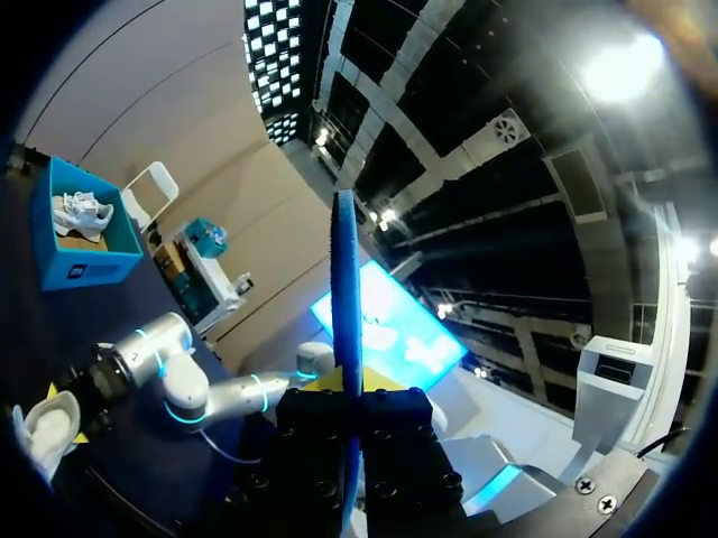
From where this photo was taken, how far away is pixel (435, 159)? Roughly 436.9cm from the viewpoint.
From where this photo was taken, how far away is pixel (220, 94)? Roughly 147.9cm from the viewpoint.
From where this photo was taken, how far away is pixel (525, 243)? Roughly 377.8cm from the viewpoint.
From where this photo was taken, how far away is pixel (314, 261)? Roughly 216.9cm from the viewpoint.
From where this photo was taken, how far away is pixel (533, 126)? Roughly 232.1cm from the viewpoint.
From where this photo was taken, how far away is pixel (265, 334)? Roughly 196.9cm from the viewpoint.
